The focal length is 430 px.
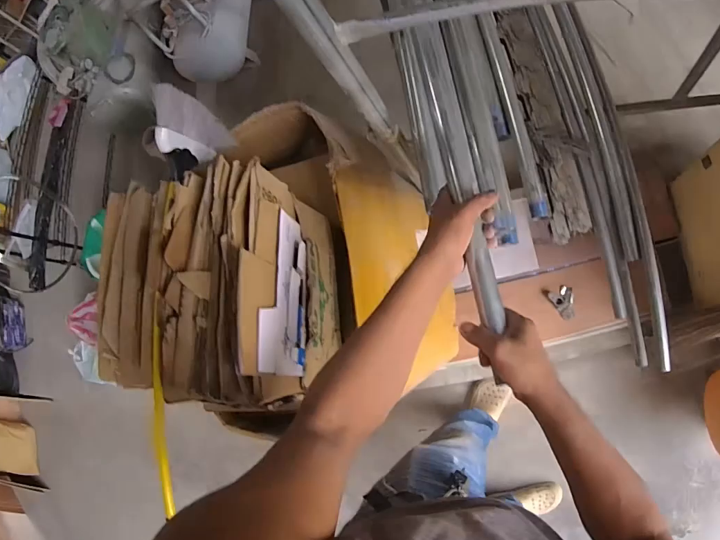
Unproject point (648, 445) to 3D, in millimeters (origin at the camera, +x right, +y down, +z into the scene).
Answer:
(947, 644, 1127)

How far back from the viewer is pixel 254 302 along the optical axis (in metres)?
0.55

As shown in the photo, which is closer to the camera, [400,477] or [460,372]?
[400,477]

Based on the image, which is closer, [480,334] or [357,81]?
[480,334]

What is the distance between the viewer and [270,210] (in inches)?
24.34

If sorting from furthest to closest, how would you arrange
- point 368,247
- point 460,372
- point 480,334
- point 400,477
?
1. point 460,372
2. point 368,247
3. point 400,477
4. point 480,334

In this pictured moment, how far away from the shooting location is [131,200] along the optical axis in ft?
2.31

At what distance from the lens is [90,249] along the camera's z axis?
1415mm

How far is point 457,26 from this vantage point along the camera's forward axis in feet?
2.40

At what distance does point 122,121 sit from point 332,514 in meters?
1.91

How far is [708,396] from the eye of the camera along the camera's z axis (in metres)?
0.94

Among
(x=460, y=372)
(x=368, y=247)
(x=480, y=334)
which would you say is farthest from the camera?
(x=460, y=372)

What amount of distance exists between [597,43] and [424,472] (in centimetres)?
145.4

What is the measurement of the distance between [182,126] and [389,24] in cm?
40.9

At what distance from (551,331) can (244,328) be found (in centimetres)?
91.1

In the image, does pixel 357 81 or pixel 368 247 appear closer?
pixel 357 81

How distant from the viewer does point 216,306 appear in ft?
1.94

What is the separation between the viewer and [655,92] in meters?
1.27

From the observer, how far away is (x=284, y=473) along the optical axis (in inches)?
11.59

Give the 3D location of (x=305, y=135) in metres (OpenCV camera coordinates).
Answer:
(-0.133, -0.304, 0.942)

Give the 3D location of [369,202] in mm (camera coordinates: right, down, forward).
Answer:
(18, -142, 888)

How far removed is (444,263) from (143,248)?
519mm

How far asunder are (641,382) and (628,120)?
85.1 cm
